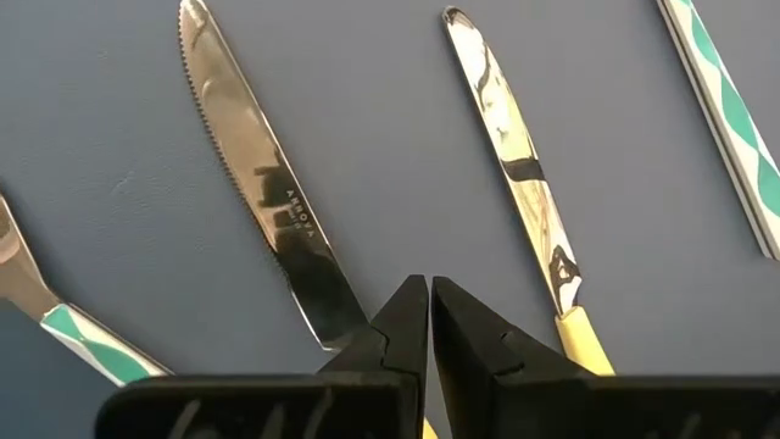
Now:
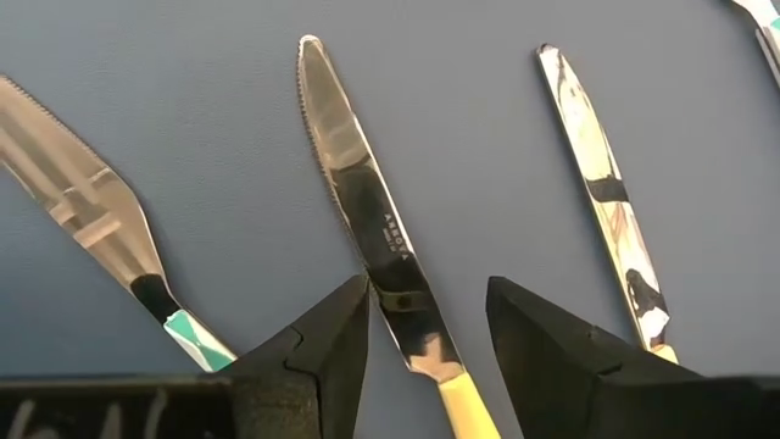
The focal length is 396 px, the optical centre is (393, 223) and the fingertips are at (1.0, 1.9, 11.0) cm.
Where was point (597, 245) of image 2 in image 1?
[514, 223]
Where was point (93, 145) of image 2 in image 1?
out of view
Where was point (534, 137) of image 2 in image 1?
[446, 111]
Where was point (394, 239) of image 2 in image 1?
[298, 216]
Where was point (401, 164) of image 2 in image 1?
[303, 138]
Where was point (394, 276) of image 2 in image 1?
[299, 253]
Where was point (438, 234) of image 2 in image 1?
[346, 209]
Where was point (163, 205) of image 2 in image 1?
[43, 204]
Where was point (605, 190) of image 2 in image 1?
[521, 170]
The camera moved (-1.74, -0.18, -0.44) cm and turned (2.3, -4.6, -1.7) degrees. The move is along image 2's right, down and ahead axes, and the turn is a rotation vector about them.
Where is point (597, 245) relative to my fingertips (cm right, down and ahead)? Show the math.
Same point in image 1: (514, 223)
Lens distortion: small
Without the rotation = (514, 223) rotated by (-2.3, 4.6, 1.7) degrees = (550, 243)
Parallax in x = 550 - 597 = -47 px
Pixels from centre = 550 - 393 = 157 px
Depth = (focal length * move right - pixels from centre * move ahead) / parallax = (396 * (-1.74) - 157 * (-0.44)) / (-47) = (-689.04 - (-69.08)) / (-47) = -619.96 / (-47) = 13.2 cm
Right of the camera = (x - centre x) * depth / focal length = (597 - 393) * 13.2 / 396 = 6.8 cm
Down from the camera = (y - centre y) * depth / focal length = (245 - 223) * 13.2 / 396 = 0.7 cm
Offset = (right, down, depth) - fingertips = (6.8, 0.7, 13.2) - (1.0, 1.9, 11.0) = (5.8, -1.2, 2.2) cm
If I closed now, would that point be between the fingertips? no
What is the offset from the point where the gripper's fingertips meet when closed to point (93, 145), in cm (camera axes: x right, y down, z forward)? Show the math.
Same point in image 1: out of view, so can't triangulate
Depth by eye: about 10.1 cm
Right of the camera = (x - centre x) * depth / focal length = (93 - 393) * 10.1 / 396 = -7.7 cm
Down from the camera = (y - centre y) * depth / focal length = (145 - 223) * 10.1 / 396 = -2.0 cm
Offset = (right, down, depth) - fingertips = (-7.7, -2.0, 10.1) - (1.0, 1.9, 11.0) = (-8.7, -3.9, -0.9) cm
If I closed now, would that point be between the fingertips? no
